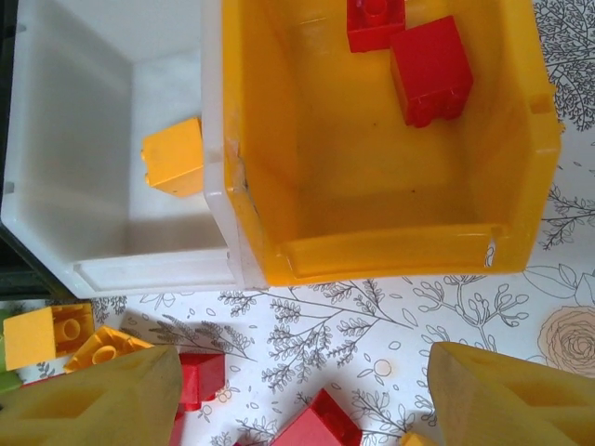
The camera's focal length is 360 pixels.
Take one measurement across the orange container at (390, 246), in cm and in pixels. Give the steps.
Actual size ≈ 12.2 cm
Edge pixels: (224, 144), (560, 128)
Apparent size = sqrt((560 - 224)^2 + (144 - 128)^2) = 336 px
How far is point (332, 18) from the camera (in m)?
0.23
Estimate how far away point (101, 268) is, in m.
0.20
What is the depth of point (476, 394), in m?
0.07
